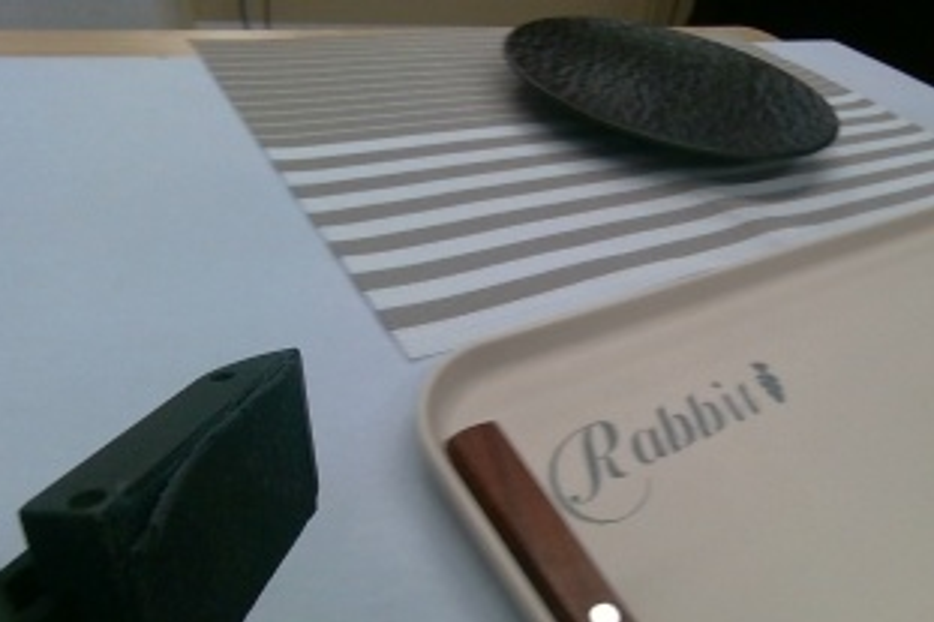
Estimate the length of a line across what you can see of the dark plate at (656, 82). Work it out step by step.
Physical size: about 20.4 cm
Edges: (505, 40), (835, 134)
Size in the image = sqrt((835 - 505)^2 + (134 - 40)^2) = 343 px
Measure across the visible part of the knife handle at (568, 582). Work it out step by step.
Physical size: about 1.4 cm
Edges: (544, 600), (593, 565)
Size in the image = sqrt((593 - 544)^2 + (600 - 565)^2) = 60 px
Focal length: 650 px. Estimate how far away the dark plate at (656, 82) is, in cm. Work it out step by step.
Distance = focal length * physical size / size in the image = 650 * 20.4 / 343 = 38.7 cm
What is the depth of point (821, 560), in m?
0.18
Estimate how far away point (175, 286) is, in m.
0.22
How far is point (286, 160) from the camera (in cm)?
28.8
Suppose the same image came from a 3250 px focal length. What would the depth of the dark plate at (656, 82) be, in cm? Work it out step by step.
Distance = focal length * physical size / size in the image = 3250 * 20.4 / 343 = 193.3 cm
